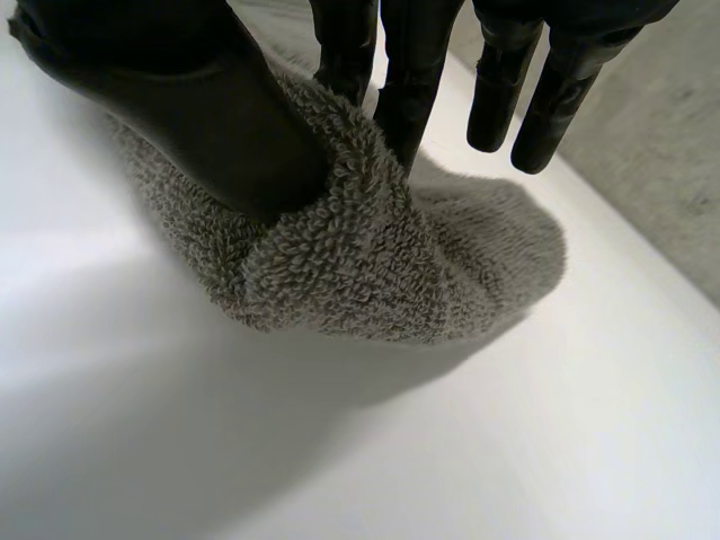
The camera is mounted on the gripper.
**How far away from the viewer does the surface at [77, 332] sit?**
~13.9 cm

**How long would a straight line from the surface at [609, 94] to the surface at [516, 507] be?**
~61.8 cm

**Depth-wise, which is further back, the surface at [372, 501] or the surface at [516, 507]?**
the surface at [516, 507]

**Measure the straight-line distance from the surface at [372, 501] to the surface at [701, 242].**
~60.9 cm

